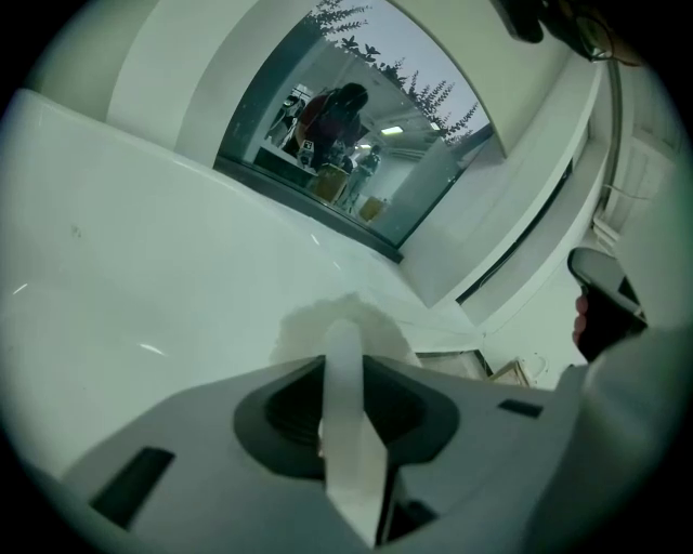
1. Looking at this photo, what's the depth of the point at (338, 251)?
Roughly 19.4 in.
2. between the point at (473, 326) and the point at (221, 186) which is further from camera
The more distant is the point at (473, 326).
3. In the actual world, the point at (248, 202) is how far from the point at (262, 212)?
Roughly 1.0 in in a straight line.
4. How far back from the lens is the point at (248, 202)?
Its depth is about 7.8 in.
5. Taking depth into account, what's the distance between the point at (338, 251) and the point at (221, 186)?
roughly 13.9 in
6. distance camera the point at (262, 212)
Somewhere near 8.4 in.
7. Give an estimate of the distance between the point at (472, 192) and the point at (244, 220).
Approximately 31.5 in.
